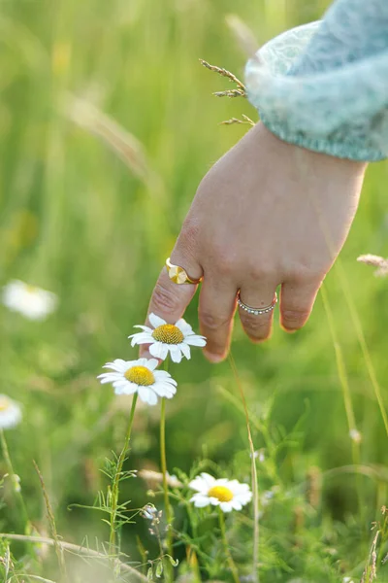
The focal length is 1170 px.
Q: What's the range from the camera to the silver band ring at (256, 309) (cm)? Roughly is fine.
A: 64 cm
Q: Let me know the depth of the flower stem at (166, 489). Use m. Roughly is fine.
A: 0.56 m
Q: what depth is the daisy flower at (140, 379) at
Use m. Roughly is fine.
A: 0.56 m
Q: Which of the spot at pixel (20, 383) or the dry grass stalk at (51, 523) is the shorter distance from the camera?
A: the dry grass stalk at (51, 523)
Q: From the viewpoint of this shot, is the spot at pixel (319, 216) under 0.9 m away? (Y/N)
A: Y
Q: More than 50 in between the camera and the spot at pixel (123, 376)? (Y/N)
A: N
